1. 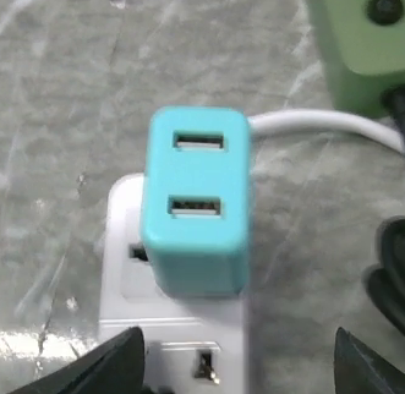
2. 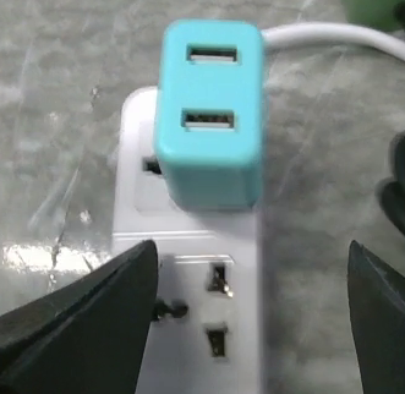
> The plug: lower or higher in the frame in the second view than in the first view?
higher
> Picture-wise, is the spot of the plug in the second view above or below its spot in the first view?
above
